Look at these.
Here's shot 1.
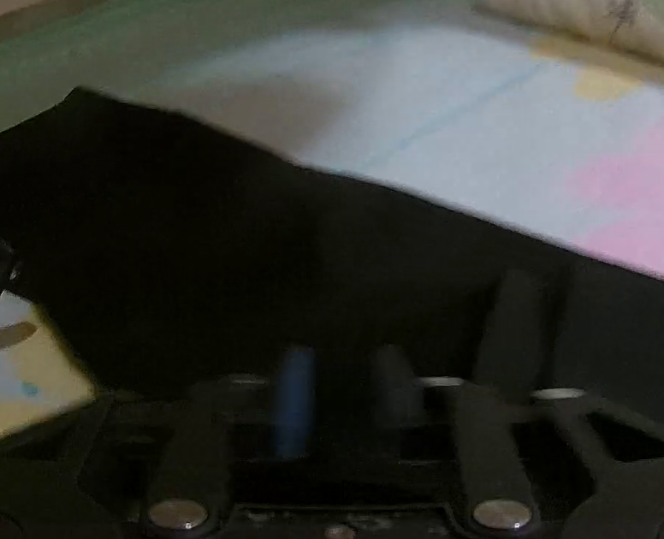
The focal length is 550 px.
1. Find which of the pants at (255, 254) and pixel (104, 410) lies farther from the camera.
pants at (255, 254)
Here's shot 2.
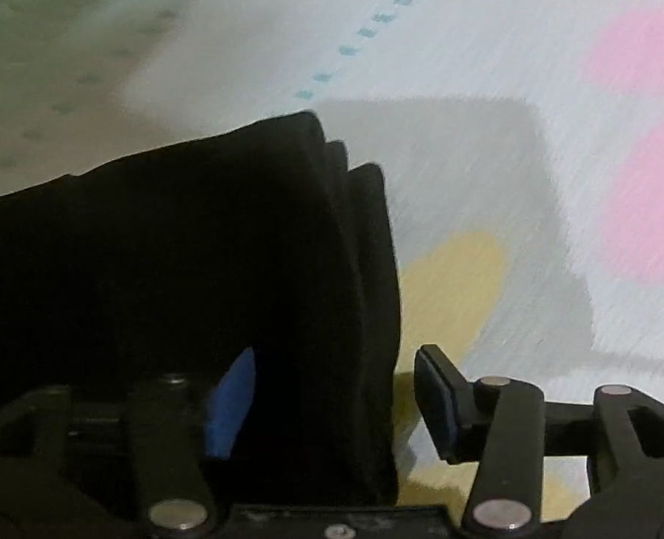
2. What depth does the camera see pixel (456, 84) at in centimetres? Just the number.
21.7
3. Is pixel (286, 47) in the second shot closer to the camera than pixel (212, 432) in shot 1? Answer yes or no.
No
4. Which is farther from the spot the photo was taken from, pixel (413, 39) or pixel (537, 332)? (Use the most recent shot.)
pixel (413, 39)
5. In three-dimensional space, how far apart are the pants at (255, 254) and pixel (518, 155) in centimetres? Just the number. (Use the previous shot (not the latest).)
20.2
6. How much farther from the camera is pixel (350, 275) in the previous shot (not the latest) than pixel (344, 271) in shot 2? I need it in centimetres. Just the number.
12.1
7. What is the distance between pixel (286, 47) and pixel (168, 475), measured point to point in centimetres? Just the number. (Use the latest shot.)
23.7
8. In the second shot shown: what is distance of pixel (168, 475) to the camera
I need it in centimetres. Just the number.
6.5
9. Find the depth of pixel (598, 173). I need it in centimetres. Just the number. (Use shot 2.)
17.5
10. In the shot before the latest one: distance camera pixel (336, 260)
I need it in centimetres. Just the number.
27.0
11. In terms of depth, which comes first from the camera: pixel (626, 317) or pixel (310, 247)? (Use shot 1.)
pixel (626, 317)
